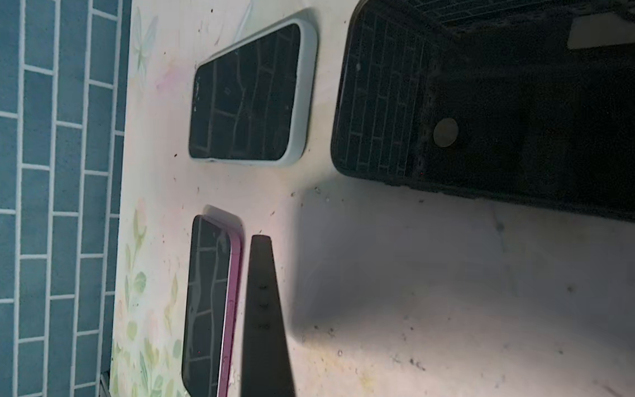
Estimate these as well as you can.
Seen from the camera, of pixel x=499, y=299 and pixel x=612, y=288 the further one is pixel x=499, y=299.
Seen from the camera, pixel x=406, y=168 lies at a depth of 15.7 cm.
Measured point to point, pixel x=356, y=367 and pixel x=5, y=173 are 54.9 cm apart.
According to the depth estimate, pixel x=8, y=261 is 47.8 cm from the camera.
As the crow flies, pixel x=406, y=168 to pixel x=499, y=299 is 5.4 cm.
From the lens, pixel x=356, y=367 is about 17.7 cm away.
